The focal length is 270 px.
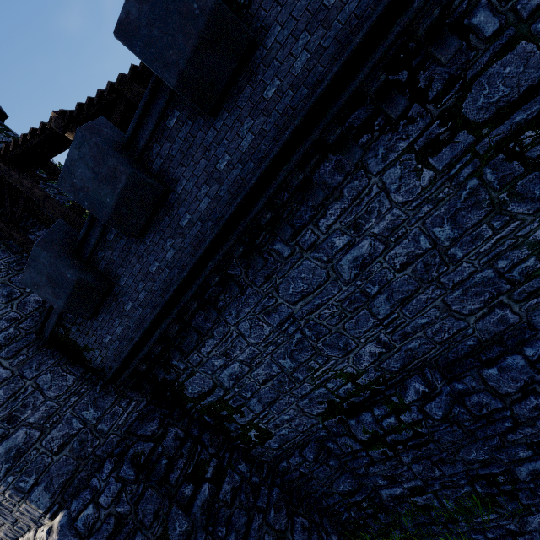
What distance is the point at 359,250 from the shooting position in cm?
596

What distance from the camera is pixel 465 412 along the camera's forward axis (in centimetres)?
630

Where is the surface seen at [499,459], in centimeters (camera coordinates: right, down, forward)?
(546, 451, 643)

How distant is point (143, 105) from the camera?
5.08 meters

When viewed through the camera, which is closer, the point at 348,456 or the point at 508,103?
the point at 508,103

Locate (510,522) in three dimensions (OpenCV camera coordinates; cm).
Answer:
(569, 597, 638)

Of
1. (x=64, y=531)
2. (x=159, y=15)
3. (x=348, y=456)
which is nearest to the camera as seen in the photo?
(x=159, y=15)

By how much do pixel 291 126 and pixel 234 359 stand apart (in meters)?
6.13

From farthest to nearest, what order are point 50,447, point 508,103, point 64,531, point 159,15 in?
point 50,447 → point 64,531 → point 508,103 → point 159,15

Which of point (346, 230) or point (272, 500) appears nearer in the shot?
point (346, 230)

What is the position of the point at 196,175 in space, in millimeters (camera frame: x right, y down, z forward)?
(-1480, -1903, 5414)

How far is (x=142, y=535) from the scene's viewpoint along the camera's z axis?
6020 mm

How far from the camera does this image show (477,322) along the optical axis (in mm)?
6148

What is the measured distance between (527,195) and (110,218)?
8.12 m

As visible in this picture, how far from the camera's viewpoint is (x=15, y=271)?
8.95 m

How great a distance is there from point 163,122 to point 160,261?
2.91 m

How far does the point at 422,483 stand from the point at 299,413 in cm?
370

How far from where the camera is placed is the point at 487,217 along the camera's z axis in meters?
5.27

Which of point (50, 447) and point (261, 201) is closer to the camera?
point (261, 201)

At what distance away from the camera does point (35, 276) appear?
6508 millimetres

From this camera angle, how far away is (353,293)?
6.38 m

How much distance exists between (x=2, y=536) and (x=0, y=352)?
6.26m

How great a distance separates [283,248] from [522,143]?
4.72 meters
